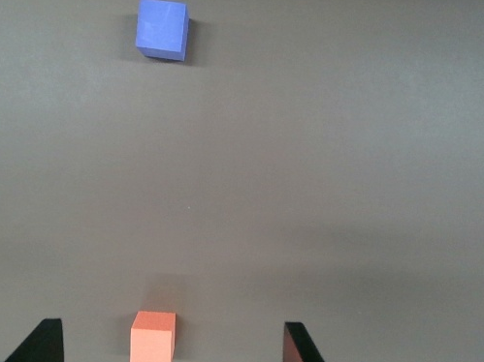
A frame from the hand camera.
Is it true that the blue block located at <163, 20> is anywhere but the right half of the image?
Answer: Yes.
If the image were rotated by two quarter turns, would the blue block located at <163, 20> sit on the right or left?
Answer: Right.
